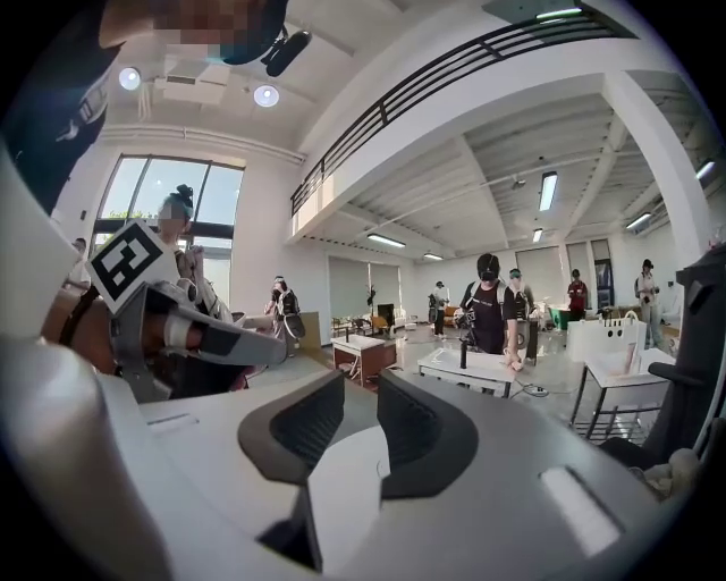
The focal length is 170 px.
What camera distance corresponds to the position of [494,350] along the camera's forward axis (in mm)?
1254

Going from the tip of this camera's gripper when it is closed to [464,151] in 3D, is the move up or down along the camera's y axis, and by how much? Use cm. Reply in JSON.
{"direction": "up", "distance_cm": 144.7}

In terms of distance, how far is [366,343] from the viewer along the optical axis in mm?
2004

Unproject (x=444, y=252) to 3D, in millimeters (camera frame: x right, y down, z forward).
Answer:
(2680, -1171, 5267)

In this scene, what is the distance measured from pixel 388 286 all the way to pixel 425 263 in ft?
5.106

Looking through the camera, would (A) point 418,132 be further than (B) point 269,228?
No

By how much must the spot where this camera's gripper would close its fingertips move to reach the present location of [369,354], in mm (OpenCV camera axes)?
(83, 717, 1795)

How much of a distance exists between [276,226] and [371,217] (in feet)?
7.856

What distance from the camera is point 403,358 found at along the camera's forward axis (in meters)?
3.504

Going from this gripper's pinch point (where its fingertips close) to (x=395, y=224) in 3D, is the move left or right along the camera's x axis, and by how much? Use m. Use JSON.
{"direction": "right", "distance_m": 0.718}

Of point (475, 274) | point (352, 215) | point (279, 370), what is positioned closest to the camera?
point (279, 370)

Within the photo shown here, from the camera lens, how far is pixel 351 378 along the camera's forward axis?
7.157 feet

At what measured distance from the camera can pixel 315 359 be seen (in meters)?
3.374

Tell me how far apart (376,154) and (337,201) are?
84.7cm

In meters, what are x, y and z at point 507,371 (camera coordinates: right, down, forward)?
(0.960, 0.555, 0.867)

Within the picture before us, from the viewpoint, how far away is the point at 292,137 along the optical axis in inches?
147.93

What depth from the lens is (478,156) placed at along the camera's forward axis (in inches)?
60.73

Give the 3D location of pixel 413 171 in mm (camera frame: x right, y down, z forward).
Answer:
(676, -1547, 1977)

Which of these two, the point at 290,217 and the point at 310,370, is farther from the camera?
the point at 290,217

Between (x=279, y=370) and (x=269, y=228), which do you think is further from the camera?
(x=269, y=228)

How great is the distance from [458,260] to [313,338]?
4.905m

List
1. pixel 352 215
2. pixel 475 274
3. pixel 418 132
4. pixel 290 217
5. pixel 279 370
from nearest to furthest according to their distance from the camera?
pixel 418 132
pixel 279 370
pixel 352 215
pixel 290 217
pixel 475 274

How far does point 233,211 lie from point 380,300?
16.580 ft

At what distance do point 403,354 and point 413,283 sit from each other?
3.063m

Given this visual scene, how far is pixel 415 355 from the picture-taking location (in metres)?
3.559

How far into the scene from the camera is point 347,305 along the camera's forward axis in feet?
16.631

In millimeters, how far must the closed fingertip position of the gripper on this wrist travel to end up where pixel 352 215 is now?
2958
